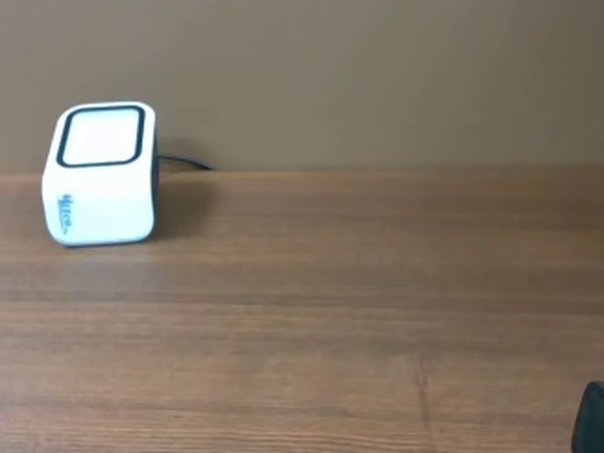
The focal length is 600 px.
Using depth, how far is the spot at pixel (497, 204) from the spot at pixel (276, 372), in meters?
0.293 m

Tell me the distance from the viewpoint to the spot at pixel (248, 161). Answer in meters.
0.634 m

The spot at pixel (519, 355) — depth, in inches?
15.0 in

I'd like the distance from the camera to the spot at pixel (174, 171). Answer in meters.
0.642 m

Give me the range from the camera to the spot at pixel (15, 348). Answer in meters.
0.392 m

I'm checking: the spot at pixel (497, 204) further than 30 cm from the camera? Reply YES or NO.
YES

